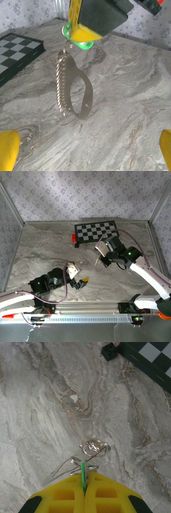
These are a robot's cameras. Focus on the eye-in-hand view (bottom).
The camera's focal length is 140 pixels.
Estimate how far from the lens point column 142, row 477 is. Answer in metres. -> 0.314 metres.
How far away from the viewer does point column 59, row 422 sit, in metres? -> 0.325 metres.
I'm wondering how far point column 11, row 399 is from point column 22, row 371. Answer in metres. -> 0.078 metres.
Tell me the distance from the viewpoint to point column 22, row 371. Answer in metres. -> 0.343 metres.
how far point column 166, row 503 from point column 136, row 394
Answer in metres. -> 0.260 metres.
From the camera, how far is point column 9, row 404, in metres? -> 0.325 metres.
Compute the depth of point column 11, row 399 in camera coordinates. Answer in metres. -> 0.327 metres.
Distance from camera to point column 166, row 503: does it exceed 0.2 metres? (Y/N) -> Y.
